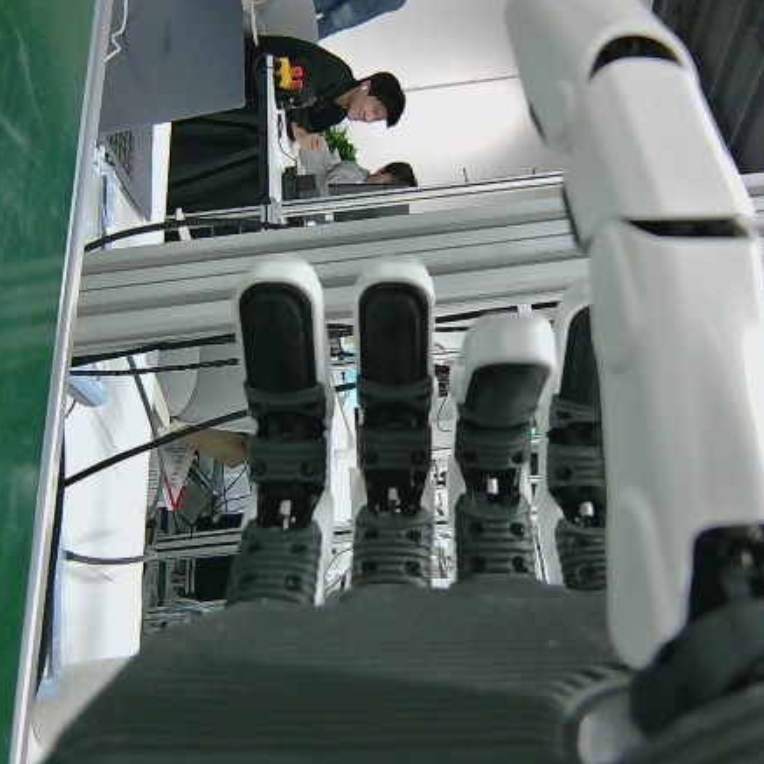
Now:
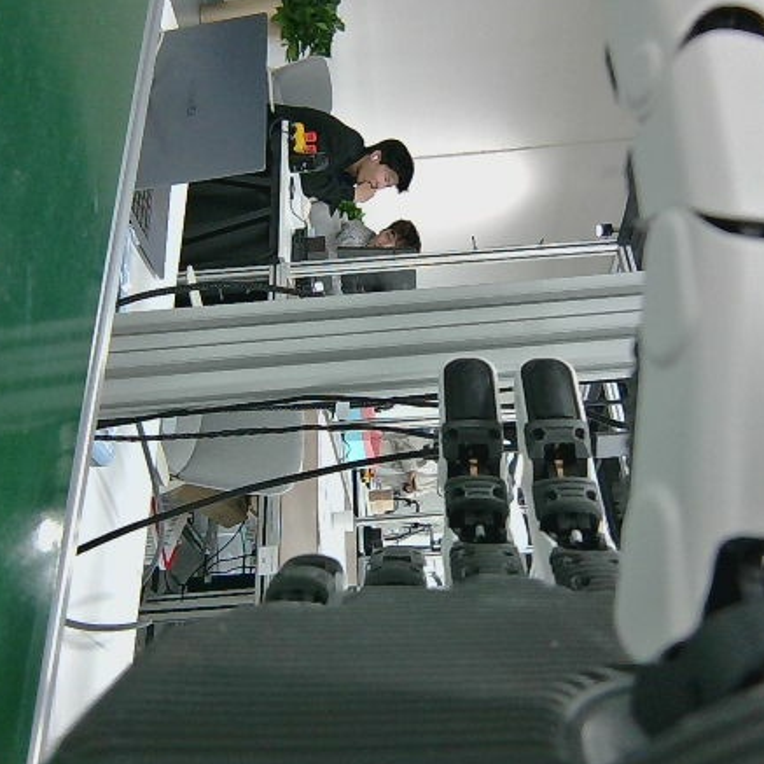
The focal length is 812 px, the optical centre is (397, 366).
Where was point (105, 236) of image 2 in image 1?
[80, 177]
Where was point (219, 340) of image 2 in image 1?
[203, 272]
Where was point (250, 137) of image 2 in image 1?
[230, 72]
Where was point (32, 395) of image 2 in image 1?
[16, 333]
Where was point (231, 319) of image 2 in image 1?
[216, 251]
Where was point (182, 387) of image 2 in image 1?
[169, 325]
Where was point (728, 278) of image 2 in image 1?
moved
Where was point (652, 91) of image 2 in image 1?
moved
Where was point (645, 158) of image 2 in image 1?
moved
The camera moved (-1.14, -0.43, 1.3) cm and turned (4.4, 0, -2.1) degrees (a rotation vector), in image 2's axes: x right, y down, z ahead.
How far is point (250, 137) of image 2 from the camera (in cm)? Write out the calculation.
Match in image 1: (230, 72)
Lens distortion: small
With the camera's turn undone = (230, 72) rotated by (-4.4, 0, 2.1) degrees = (244, 135)
Shift in x = 244 − 250 = -6 px, too small to triangulate
Estimated depth ≈ 111.9 cm
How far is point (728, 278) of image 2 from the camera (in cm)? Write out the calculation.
Match in image 1: it moved, so can't triangulate
Estimated depth ≈ 8.4 cm
